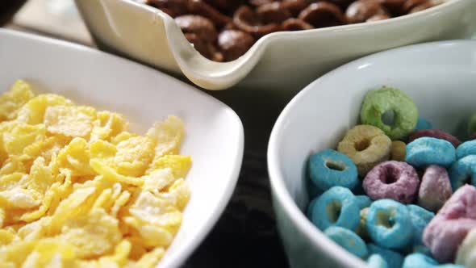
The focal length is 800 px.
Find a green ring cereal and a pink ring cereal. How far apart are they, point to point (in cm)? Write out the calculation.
Green ring cereal: pixel (388, 105), depth ≈ 22.8 cm
Pink ring cereal: pixel (392, 182), depth ≈ 21.6 cm
Gap in the image plane ≈ 2.1 cm
Depth gap = 22.8 − 21.6 = 1.2 cm
Total distance = √(gap in the image plane² + depth gap²) = √(2.1² + 1.2²) = 2.4 cm
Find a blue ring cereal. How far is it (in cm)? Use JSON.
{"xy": [430, 152], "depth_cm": 21.4}
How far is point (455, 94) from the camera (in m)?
0.239
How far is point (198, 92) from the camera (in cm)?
23.6
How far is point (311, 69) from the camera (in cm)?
23.8
